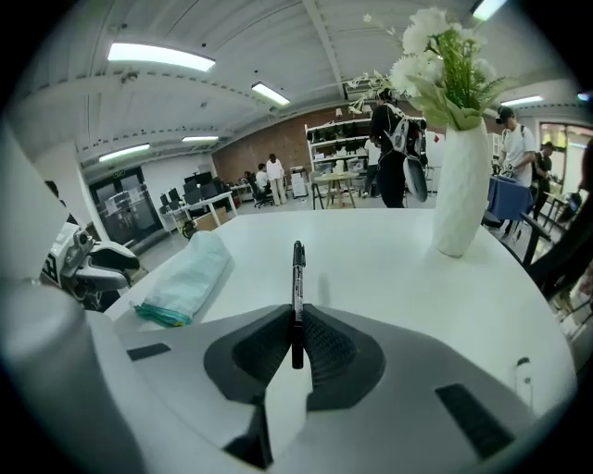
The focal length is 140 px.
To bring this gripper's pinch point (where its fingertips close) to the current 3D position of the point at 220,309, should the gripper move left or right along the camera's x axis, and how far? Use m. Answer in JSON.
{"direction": "left", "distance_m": 0.099}

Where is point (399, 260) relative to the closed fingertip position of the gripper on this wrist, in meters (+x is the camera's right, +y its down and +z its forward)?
(0.159, -0.018, 0.073)

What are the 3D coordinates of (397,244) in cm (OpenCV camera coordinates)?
(17.2, 1.3, 20.9)

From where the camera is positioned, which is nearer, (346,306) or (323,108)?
(346,306)

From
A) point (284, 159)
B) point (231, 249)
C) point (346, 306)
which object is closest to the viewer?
point (346, 306)

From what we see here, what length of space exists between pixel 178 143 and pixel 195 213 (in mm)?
2617

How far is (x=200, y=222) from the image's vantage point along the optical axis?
7.450ft

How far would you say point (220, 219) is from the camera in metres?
2.636

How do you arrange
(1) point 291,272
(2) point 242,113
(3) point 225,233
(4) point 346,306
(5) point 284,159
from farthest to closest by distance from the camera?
(5) point 284,159 → (2) point 242,113 → (3) point 225,233 → (1) point 291,272 → (4) point 346,306

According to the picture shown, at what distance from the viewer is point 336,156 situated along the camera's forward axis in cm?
335.1

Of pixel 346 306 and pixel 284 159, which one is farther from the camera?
pixel 284 159

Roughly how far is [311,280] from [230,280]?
0.138 m

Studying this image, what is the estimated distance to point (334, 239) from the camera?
0.270 metres

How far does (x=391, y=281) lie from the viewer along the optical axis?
6.00 inches

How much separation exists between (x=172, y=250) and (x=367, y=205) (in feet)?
14.601

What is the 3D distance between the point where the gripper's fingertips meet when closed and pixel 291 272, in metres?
0.105

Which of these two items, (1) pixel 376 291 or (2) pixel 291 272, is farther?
(2) pixel 291 272

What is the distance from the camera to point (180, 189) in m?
4.249

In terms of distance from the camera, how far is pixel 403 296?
0.130 meters

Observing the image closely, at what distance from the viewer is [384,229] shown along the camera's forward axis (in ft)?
0.856

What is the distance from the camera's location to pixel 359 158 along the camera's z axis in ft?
9.990

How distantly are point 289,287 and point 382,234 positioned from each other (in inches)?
7.87

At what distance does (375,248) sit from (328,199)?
1.943 m

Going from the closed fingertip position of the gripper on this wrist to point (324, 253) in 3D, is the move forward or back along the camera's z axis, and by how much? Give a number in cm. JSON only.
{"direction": "forward", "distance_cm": 13.2}

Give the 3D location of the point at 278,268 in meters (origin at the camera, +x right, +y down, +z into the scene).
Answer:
(-0.030, 0.053, 0.227)

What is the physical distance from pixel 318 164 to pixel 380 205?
2.137m

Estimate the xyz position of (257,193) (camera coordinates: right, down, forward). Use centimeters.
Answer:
(-122.3, -132.9, 413.6)
